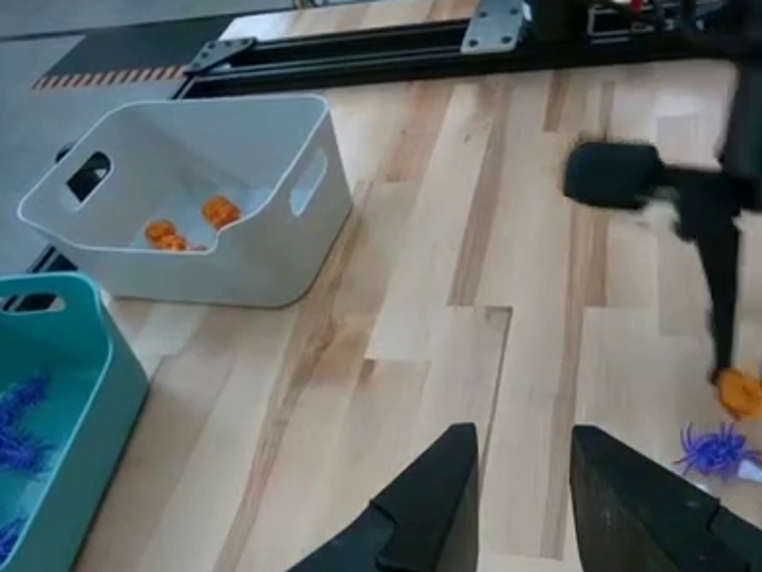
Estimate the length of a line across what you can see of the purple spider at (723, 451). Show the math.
Real size: about 3.6 cm
Edge pixels: (683, 446), (760, 457)
Apparent size = sqrt((760 - 683)^2 + (457 - 446)^2) = 78 px
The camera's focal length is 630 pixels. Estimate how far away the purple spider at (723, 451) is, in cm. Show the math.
Depth = focal length * real size / apparent size = 630 * 3.6 / 78 = 29.1 cm
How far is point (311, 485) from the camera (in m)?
0.339
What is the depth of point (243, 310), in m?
0.436
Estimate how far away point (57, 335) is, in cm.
39.7
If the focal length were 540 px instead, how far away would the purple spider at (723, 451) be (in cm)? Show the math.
Depth = focal length * real size / apparent size = 540 * 3.6 / 78 = 24.9 cm
